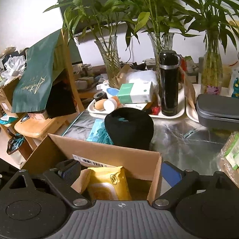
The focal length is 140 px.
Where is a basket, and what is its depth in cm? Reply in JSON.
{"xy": [235, 178], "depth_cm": 26.3}
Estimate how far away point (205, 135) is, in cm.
41.0
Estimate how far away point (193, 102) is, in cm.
45.8
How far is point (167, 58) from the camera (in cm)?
37.1
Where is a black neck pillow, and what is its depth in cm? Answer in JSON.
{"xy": [129, 128], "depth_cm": 35.8}
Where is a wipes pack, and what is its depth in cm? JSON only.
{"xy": [108, 184], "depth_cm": 24.3}
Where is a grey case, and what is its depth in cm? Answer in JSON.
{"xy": [222, 111], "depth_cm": 35.3}
